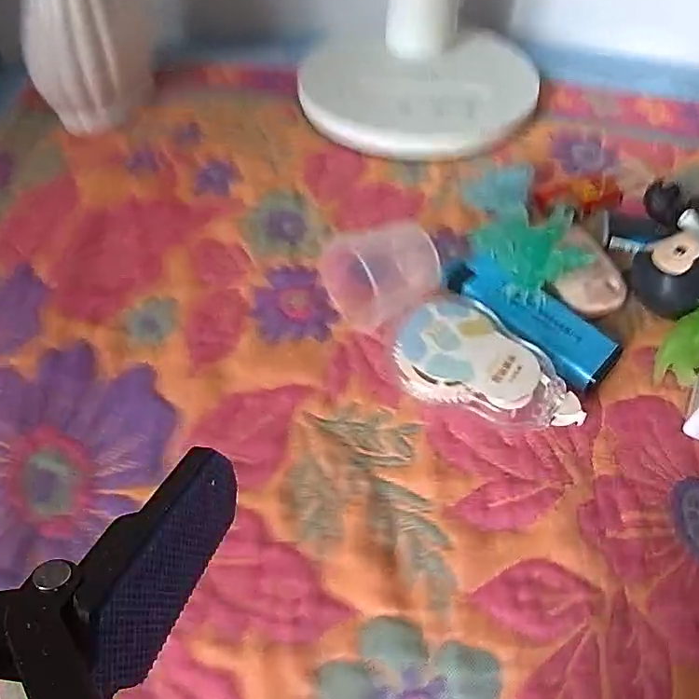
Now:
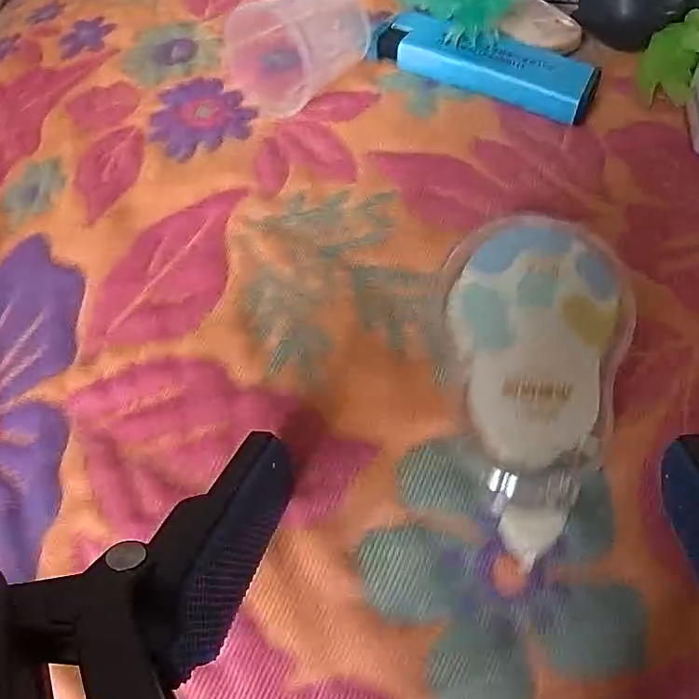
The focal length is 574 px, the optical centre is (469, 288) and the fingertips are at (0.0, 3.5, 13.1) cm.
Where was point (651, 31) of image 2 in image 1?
[682, 313]
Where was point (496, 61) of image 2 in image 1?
[538, 322]
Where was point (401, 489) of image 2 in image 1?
[360, 642]
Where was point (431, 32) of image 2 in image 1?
[494, 278]
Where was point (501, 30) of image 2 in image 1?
[552, 290]
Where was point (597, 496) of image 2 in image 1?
[491, 685]
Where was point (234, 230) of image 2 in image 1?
[297, 421]
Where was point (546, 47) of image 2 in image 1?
[586, 313]
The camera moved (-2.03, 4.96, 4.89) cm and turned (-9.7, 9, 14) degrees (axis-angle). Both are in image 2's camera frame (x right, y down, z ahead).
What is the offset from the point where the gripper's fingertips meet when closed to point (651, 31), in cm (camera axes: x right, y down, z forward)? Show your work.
In image 1: (682, 313)
Lens distortion: too large to triangulate
Depth by eye ~ 19.6 cm
Right of the camera ~ 7.0 cm
Down from the camera ~ -9.8 cm
Offset = (right, down, depth) - fingertips = (7.0, -9.8, 19.6) - (0.0, 3.5, 13.1) = (7.0, -13.3, 6.5) cm
Between the fingers? no
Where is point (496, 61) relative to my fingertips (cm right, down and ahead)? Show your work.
In image 1: (538, 322)
Lens distortion: too large to triangulate
Depth by eye ~ 18.4 cm
Right of the camera ~ 0.9 cm
Down from the camera ~ -7.7 cm
Offset = (right, down, depth) - fingertips = (0.9, -7.7, 18.4) - (0.0, 3.5, 13.1) = (0.9, -11.2, 5.3) cm
Between the fingers? no
